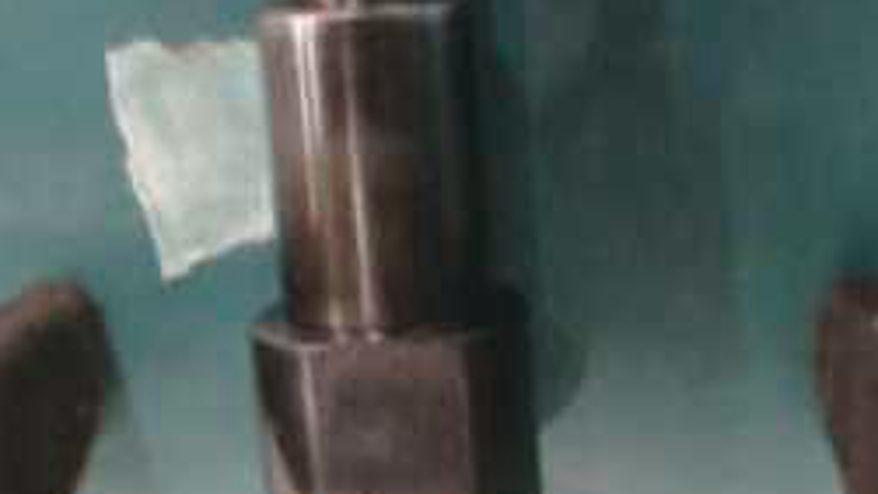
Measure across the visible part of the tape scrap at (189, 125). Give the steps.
Actual size ≈ 1.5 cm
Opposite edges: (179, 44), (208, 260)
Size in pixels = √((208 - 179)² + (260 - 44)²) = 218 px
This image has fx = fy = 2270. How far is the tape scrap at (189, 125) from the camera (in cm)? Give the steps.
Depth = focal length × actual size / size in pixels = 2270 × 1.5 / 218 = 15.6 cm
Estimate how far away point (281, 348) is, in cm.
14.7
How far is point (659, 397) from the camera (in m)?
0.164
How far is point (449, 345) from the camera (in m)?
0.147
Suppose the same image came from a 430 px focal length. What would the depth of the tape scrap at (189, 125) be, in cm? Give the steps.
Depth = focal length × actual size / size in pixels = 430 × 1.5 / 218 = 3.0 cm
